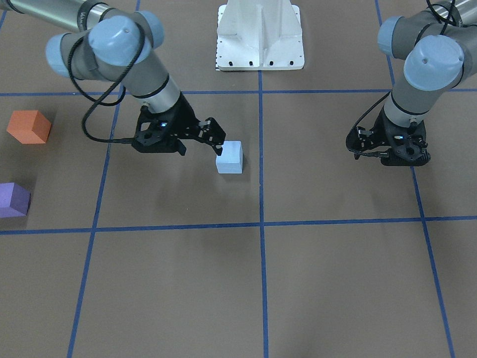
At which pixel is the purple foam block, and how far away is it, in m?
(0, 200), 0.764 m
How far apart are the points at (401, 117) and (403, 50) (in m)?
0.145
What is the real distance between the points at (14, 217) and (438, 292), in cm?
100.1
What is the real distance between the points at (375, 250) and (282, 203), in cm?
25.0
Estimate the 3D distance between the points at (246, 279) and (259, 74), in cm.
59.5
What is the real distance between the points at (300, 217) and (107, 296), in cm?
46.6
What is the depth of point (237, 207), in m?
0.851
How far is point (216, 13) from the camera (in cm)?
111.4
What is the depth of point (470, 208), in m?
0.880
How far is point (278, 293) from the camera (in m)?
0.771
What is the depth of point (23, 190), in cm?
82.8
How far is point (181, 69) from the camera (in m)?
1.017
